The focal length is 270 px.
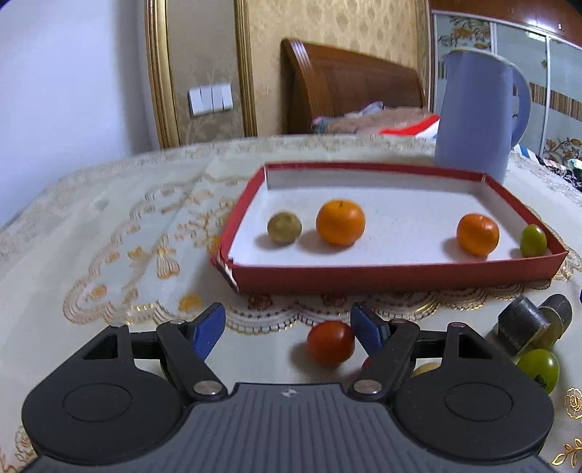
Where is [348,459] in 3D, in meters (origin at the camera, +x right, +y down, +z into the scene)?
(0.011, 0.041, 0.039)

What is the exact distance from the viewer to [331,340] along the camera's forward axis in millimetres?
137

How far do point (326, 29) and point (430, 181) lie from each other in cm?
135.5

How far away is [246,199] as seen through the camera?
0.855ft

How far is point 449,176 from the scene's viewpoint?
311mm

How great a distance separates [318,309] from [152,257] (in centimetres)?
15.4

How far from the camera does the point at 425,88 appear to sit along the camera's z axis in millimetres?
2320

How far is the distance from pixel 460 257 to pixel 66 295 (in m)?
0.37

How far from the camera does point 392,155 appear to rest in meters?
0.47

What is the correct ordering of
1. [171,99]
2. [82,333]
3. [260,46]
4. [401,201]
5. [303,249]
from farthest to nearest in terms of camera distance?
[260,46], [171,99], [401,201], [303,249], [82,333]

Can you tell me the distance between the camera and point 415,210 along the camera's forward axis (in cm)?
28.3

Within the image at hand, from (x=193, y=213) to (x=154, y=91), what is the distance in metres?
0.65

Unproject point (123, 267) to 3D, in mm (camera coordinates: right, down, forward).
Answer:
(-156, 24, 223)

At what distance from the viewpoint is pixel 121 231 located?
27.8 centimetres

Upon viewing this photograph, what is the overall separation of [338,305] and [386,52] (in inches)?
86.99

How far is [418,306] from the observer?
0.574 ft

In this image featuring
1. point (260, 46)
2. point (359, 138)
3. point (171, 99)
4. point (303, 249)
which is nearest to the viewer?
point (303, 249)

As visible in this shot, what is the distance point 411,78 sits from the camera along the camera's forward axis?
6.250 ft

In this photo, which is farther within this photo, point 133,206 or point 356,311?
point 133,206

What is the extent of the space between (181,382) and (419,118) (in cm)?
173.9

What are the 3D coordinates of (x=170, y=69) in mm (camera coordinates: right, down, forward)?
(-375, -551, 684)

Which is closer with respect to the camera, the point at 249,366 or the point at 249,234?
the point at 249,366

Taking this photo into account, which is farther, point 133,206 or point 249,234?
point 133,206
